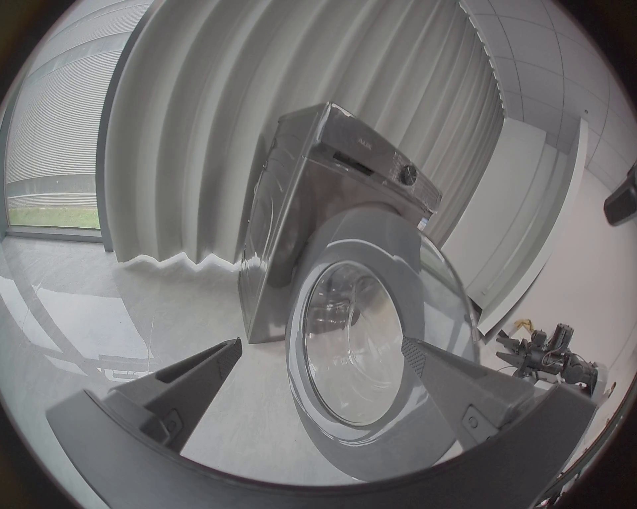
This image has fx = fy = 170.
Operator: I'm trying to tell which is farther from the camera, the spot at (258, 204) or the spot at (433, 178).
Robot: I'd go with the spot at (433, 178).
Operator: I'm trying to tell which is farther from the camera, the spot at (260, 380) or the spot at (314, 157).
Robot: I'd go with the spot at (260, 380).
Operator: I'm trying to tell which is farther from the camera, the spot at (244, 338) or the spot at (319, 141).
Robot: I'd go with the spot at (244, 338).
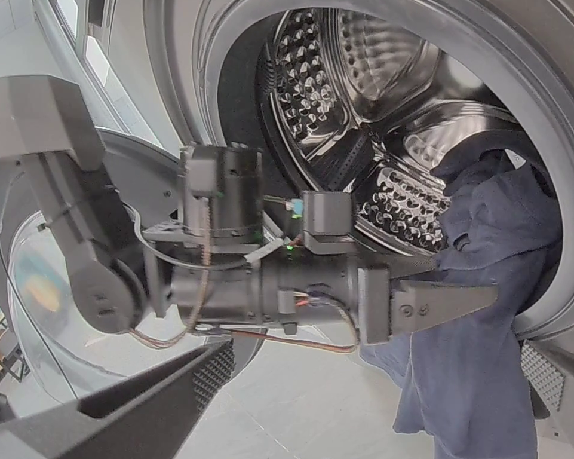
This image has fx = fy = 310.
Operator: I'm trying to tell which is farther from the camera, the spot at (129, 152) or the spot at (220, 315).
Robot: I'd go with the spot at (129, 152).
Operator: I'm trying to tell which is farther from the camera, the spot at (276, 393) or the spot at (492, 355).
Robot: I'd go with the spot at (276, 393).
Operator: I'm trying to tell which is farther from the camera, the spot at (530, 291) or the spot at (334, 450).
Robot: I'd go with the spot at (334, 450).
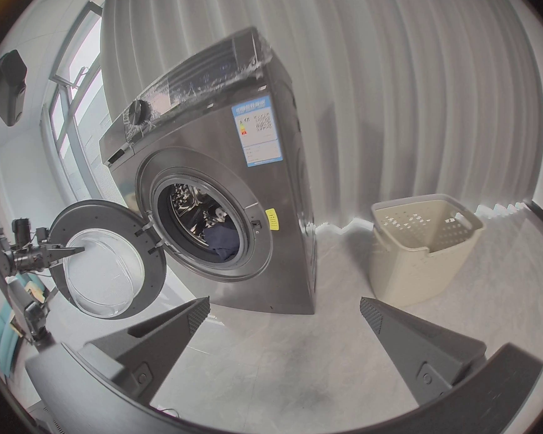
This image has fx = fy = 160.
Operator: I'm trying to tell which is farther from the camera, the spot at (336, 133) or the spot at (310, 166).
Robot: I'd go with the spot at (310, 166).
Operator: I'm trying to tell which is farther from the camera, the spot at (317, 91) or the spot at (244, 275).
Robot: I'd go with the spot at (317, 91).
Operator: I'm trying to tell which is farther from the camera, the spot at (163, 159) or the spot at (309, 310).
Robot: I'd go with the spot at (309, 310).
